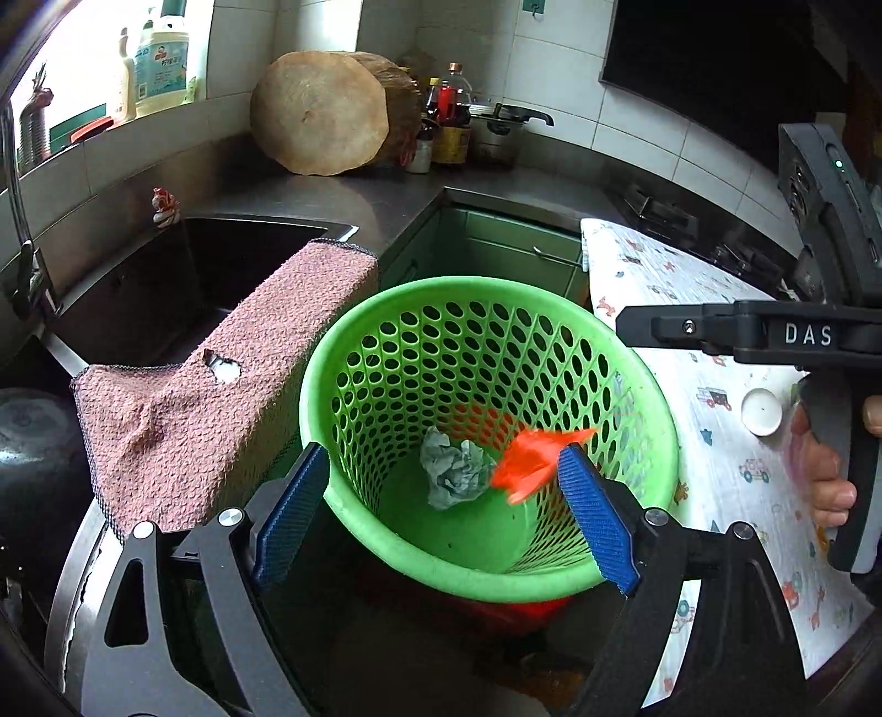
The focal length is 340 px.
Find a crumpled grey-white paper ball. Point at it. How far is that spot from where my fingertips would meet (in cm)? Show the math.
Where the fingertips would meet: pixel (443, 444), depth ≈ 13.1 cm
Crumpled grey-white paper ball: pixel (455, 475), depth ≈ 37.8 cm
Forward = object depth - fingertip depth = 37.8 - 13.1 = 24.7 cm
Right of the fingertips ≈ 1.3 cm
Down from the fingertips ≈ 10.3 cm
Distance = √(forward² + right² + down²) = √(24.7² + 1.3² + 10.3²) = 26.8 cm
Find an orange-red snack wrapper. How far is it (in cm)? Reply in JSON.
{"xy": [532, 461], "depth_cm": 26.6}
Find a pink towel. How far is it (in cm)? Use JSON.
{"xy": [221, 397], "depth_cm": 20.8}
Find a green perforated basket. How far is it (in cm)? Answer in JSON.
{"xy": [651, 386], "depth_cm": 23.6}
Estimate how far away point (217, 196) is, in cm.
52.5
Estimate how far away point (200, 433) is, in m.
0.18
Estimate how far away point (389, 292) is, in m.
0.28
